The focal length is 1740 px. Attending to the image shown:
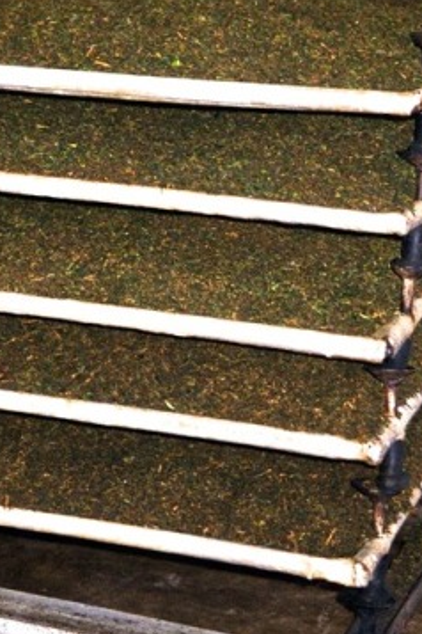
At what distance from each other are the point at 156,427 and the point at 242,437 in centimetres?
19

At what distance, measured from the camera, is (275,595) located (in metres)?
4.85

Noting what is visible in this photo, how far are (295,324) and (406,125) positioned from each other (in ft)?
2.08

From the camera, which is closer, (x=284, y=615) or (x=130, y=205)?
(x=130, y=205)

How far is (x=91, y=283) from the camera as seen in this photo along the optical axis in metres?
3.82

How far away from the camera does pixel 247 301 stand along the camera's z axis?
3737 millimetres

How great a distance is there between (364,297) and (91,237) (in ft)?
2.19

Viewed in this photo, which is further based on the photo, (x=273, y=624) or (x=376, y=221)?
(x=273, y=624)

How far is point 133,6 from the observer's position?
397 cm

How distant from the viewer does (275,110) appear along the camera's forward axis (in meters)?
4.12

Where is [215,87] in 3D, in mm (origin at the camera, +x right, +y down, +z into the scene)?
(10, -475, 3604)

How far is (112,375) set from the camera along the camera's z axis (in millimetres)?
3936

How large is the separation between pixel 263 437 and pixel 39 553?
158cm

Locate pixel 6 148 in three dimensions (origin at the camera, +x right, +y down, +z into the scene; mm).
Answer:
(-459, -377, 3879)

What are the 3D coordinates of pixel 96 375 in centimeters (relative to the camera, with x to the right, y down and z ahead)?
(-26, 13, 394)

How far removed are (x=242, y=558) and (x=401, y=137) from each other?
1.01 meters

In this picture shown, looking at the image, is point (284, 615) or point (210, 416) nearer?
point (210, 416)

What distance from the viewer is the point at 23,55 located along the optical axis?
3755 millimetres

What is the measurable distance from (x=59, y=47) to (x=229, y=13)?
1.36 ft

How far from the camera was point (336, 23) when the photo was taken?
395 cm

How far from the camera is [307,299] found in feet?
12.3
